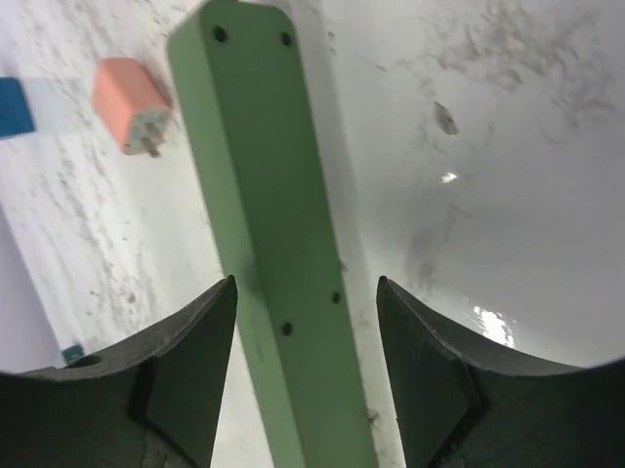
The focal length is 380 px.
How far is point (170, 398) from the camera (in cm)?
8.0
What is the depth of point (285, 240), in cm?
15.2
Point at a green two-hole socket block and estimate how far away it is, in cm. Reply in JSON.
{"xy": [235, 62], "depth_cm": 13.5}
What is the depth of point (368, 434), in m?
0.196
